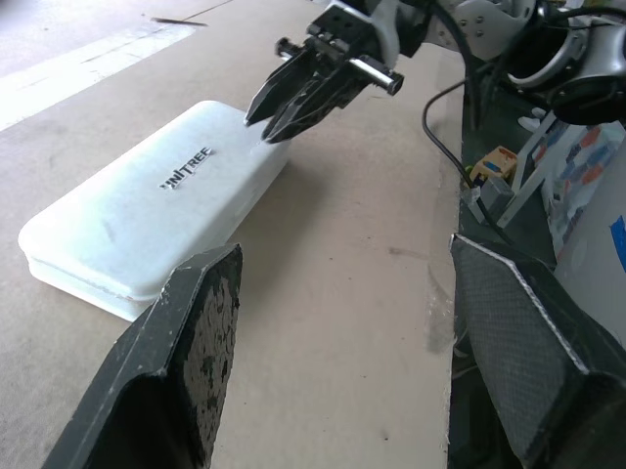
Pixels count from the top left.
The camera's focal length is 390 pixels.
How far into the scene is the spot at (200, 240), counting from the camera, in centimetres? The distance between the lens and the spot at (200, 240) is 22 centimetres.
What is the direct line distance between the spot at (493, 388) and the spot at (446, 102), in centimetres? The vector from the spot at (493, 388) to the spot at (446, 102) has a length of 47 centimetres.
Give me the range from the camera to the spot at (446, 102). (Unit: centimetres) The distance between the lens and the spot at (446, 102) is 48 centimetres.
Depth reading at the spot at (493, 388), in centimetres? From the lens, the spot at (493, 388) is about 8 centimetres away.
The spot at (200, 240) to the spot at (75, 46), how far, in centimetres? The spot at (200, 240) and the spot at (75, 46) are 30 centimetres apart.
